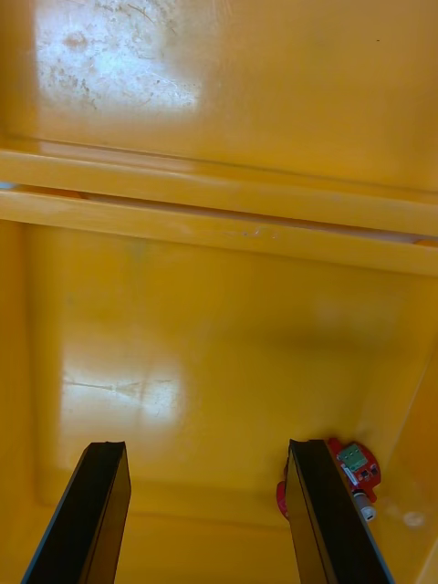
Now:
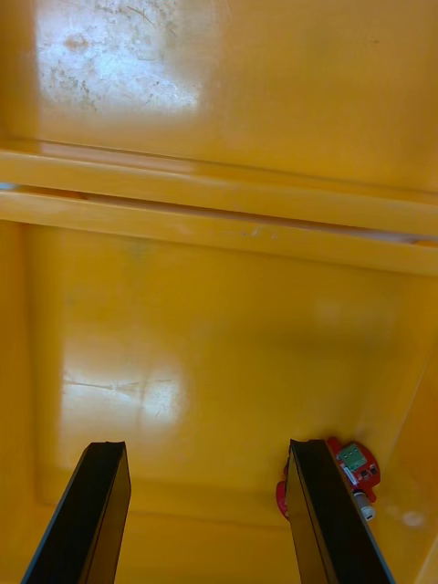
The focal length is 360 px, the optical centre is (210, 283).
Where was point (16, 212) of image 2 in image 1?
[16, 211]
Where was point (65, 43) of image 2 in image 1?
[64, 41]
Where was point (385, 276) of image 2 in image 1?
[386, 276]
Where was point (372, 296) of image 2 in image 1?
[373, 296]
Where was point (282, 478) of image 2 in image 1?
[282, 478]
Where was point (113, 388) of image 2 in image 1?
[113, 388]
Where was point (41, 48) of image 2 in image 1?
[40, 47]
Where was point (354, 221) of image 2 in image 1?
[356, 221]
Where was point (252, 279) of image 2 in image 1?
[252, 279]
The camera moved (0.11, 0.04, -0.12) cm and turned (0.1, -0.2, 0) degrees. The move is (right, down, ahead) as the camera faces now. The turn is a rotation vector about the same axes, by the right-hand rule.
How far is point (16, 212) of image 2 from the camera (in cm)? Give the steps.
In image 1: (16, 211)
Lens distortion: small
Without the rotation = (16, 211) rotated by (-0.1, 0.2, 0) degrees = (18, 212)
Disparity in x = 18 − 16 = 2 px, too small to triangulate
Depth ≈ 17.6 cm
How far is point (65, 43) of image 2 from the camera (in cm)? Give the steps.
In image 1: (64, 41)
Lens distortion: small
Without the rotation = (64, 41) rotated by (-0.1, 0.2, 0) degrees = (66, 42)
Disparity in x = 66 − 65 = 1 px, too small to triangulate
Depth ≈ 20.5 cm
